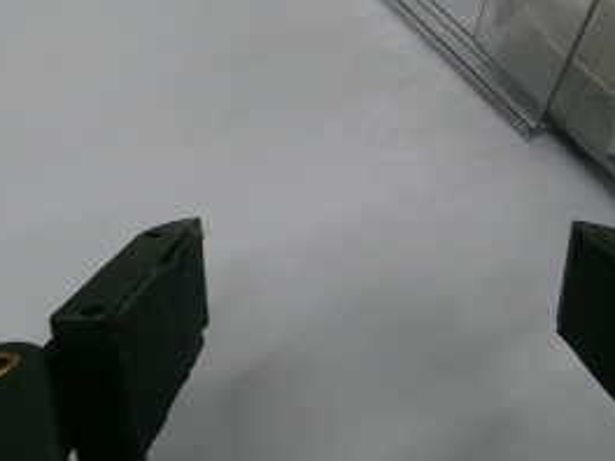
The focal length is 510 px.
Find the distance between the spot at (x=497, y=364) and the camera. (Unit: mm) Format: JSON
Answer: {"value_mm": 118}
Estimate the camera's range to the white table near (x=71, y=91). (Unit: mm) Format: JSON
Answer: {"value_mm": 176}
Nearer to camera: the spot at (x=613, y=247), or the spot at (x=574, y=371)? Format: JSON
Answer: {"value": "spot at (x=613, y=247)"}
